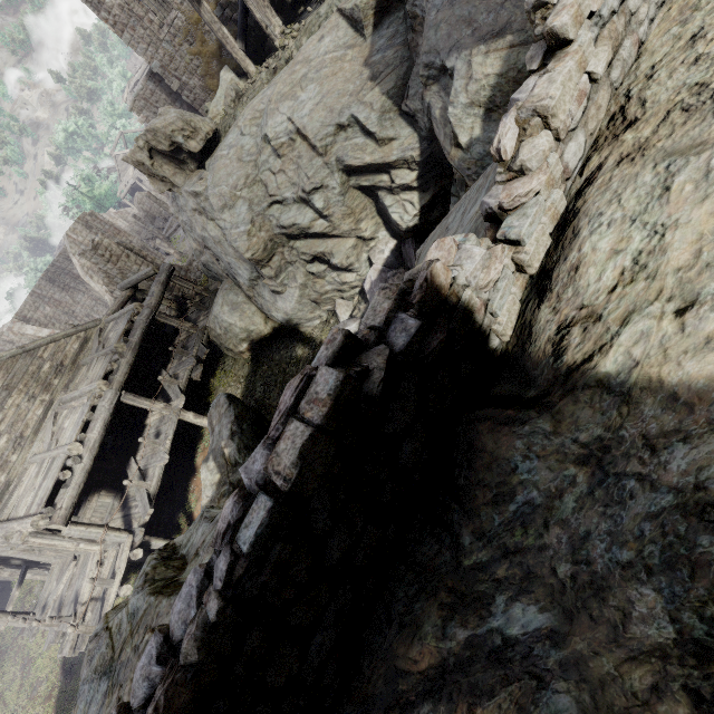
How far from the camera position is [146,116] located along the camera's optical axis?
26328mm

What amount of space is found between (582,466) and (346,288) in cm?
1045

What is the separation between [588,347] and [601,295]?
251mm

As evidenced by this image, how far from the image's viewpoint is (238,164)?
1088 centimetres

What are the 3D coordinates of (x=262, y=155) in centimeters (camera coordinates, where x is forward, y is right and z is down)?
(1028, -271, -580)

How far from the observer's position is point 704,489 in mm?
1124

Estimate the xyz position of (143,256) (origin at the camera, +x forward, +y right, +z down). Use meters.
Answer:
(22.23, -13.31, -6.29)

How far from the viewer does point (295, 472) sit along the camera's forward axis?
1168 mm

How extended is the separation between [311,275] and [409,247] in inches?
147

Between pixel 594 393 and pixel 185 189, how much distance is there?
14275 millimetres

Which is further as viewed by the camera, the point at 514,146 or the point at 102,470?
the point at 102,470

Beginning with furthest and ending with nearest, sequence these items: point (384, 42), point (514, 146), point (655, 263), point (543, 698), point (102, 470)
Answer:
point (102, 470), point (384, 42), point (514, 146), point (655, 263), point (543, 698)

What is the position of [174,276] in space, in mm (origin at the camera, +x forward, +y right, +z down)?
(17062, -8718, -3866)

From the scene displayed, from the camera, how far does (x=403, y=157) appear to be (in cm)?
809

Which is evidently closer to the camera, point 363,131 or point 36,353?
point 363,131

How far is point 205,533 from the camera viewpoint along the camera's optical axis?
3.34m

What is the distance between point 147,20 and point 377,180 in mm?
22802

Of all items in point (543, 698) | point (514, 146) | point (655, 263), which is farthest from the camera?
point (514, 146)

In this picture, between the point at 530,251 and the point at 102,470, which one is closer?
the point at 530,251

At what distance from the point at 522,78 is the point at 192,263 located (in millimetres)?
24245

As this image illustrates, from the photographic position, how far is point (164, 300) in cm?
1870

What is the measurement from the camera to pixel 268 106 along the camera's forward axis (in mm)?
9703

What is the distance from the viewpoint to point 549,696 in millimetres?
1194
